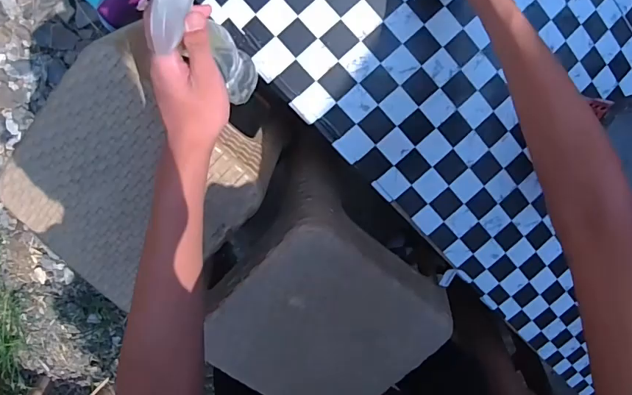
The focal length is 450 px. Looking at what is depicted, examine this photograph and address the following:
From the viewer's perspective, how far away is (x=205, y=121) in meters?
0.37

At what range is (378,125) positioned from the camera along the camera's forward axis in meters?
0.58

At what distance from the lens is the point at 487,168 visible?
0.60 meters

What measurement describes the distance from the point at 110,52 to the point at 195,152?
193 mm

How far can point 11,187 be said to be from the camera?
49.3 centimetres

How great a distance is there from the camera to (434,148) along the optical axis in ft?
1.93

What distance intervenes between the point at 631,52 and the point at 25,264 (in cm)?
147.7

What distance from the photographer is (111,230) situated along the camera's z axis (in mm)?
534

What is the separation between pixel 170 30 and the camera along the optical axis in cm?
32.7

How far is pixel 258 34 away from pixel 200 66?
7.91 inches

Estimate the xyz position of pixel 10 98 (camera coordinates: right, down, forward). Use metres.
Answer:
(-0.737, -0.201, 0.889)

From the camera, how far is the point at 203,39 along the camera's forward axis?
349 mm

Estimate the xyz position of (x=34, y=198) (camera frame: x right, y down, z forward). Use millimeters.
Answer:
(-363, 16, 506)

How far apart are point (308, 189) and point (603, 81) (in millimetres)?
469

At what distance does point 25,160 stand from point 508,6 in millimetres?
581

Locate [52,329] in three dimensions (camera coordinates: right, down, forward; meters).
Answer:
(-0.805, 0.440, 1.189)

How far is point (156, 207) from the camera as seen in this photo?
0.37 m
